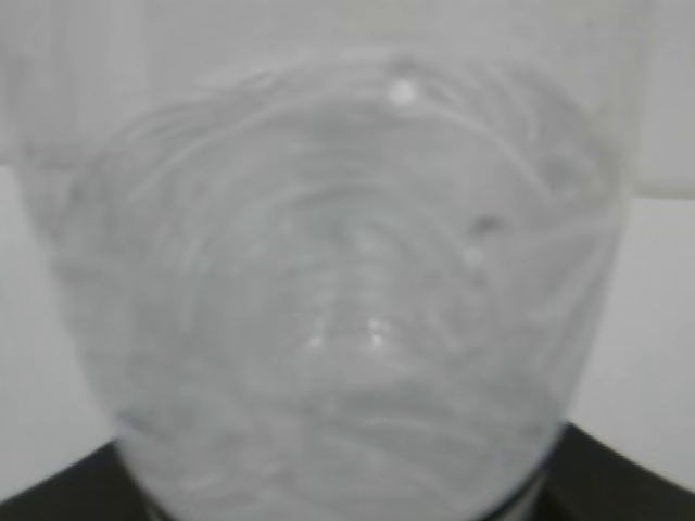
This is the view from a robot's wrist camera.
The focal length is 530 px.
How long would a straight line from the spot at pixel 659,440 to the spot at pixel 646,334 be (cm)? Just about 5.5cm.
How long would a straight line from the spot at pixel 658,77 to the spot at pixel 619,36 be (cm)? Just about 3.4cm.
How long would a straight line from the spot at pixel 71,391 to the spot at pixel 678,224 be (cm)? Just about 33.4cm.
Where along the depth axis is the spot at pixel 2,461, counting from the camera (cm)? About 22.5cm from the camera.
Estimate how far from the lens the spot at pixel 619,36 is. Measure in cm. The depth is 32.0cm.
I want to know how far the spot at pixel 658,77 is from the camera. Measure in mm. 321mm.
